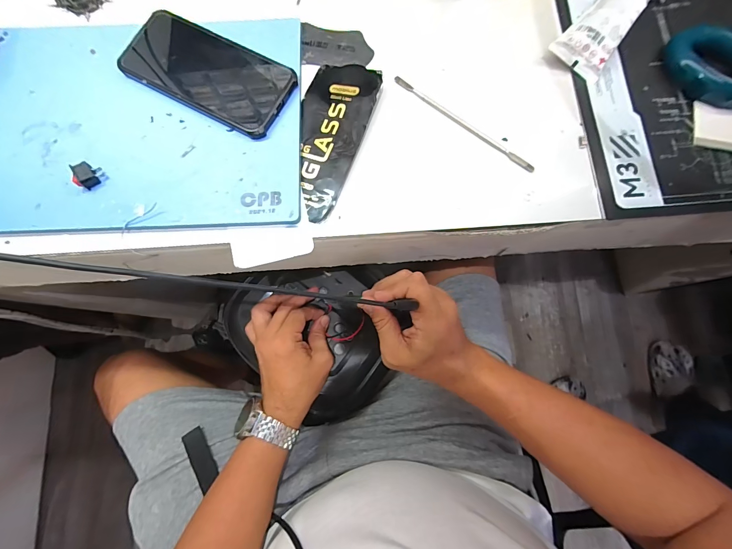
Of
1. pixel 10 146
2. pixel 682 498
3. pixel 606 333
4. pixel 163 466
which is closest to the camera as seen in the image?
pixel 682 498

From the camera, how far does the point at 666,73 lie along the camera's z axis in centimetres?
34.0

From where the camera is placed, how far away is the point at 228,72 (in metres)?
0.321

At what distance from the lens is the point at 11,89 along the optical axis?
32.8cm

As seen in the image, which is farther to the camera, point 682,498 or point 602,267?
point 602,267

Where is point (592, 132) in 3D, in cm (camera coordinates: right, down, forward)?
(22.1, -13.8, 32.4)

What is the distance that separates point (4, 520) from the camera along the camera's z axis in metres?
0.823

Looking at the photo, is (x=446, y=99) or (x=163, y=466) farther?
(x=163, y=466)

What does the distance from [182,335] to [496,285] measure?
96.2 centimetres

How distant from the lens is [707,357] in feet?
3.381

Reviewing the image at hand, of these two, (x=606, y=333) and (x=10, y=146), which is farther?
(x=606, y=333)

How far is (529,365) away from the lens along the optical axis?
104.0 centimetres

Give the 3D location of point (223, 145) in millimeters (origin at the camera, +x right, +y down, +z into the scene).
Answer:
(-135, -122, 314)

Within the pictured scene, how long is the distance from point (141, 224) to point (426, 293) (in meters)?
0.263

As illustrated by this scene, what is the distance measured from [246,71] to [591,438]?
47.3 cm

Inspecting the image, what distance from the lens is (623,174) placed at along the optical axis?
313 mm

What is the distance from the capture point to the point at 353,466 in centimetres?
38.1

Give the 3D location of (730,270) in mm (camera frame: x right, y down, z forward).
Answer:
(823, -10, 751)

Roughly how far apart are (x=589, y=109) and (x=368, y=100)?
220mm

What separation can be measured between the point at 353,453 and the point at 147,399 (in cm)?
31.0

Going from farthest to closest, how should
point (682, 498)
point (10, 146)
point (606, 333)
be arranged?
point (606, 333)
point (10, 146)
point (682, 498)

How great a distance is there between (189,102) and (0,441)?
105.2cm

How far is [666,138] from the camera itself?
0.321 meters
